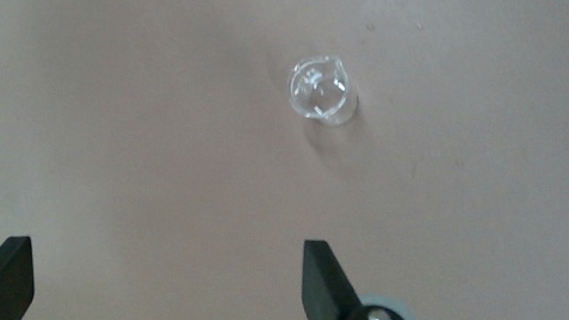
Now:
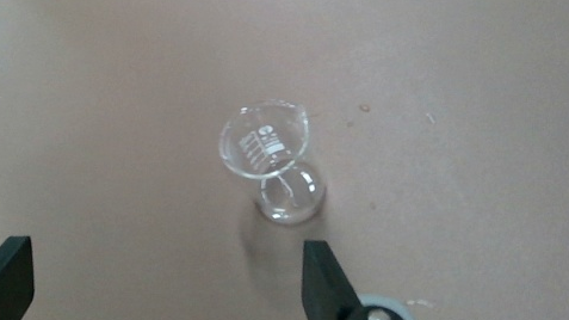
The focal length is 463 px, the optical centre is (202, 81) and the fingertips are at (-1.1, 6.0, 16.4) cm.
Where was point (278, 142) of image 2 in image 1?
[318, 73]
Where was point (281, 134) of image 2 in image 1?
[316, 65]
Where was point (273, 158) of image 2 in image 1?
[317, 87]
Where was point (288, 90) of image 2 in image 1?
[304, 25]
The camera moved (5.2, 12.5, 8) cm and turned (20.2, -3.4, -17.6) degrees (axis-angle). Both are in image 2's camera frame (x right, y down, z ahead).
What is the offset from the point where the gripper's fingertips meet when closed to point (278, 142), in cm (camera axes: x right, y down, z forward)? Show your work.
Match in image 1: (318, 73)
Lens distortion: small
Corrected for the turn = (318, 73) rotated by (-20.2, 3.4, 17.6) degrees = (327, 286)
Parallax in y = 286 − 142 = 144 px
Pixels from centre = 286 − 81 = 205 px
Depth = (focal length × move down − pixels from centre × move ahead) ÷ parallax = (463 × 12.5 − 205 × 8) ÷ 144 = (5787.5 − 1640) ÷ 144 = 4147.5 ÷ 144 = 28.8 cm
Right of the camera = (x − centre x) × depth ÷ focal length = (278 − 202) × 28.8 ÷ 463 = 4.7 cm
Down from the camera = (y − centre y) × depth ÷ focal length = (142 − 81) × 28.8 ÷ 463 = 3.8 cm
Offset = (right, down, depth) − fingertips = (4.7, 3.8, 28.8) − (-1.1, 6.0, 16.4) = (5.8, -2.2, 12.4) cm
Is that point where the fingertips would close? no
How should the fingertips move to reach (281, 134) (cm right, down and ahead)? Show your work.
Match in image 1: (316, 65)
Lens distortion: small
Corrected for the turn = (316, 65) rotated by (-20.2, 3.4, 17.6) degrees = (327, 276)
Parallax in y = 276 − 134 = 142 px
Pixels from centre = 276 − 81 = 195 px
Depth = (focal length × move down − pixels from centre × move ahead) ÷ parallax = (463 × 12.5 − 195 × 8) ÷ 142 = (5787.5 − 1560) ÷ 142 = 4227.5 ÷ 142 = 29.8 cm
Right of the camera = (x − centre x) × depth ÷ focal length = (281 − 202) × 29.8 ÷ 463 = 5.1 cm
Down from the camera = (y − centre y) × depth ÷ focal length = (134 − 81) × 29.8 ÷ 463 = 3.4 cm
Offset = (right, down, depth) − fingertips = (5.1, 3.4, 29.8) − (-1.1, 6.0, 16.4) = (6.2, -2.6, 13.4) cm
Is that point where the fingertips would close? no
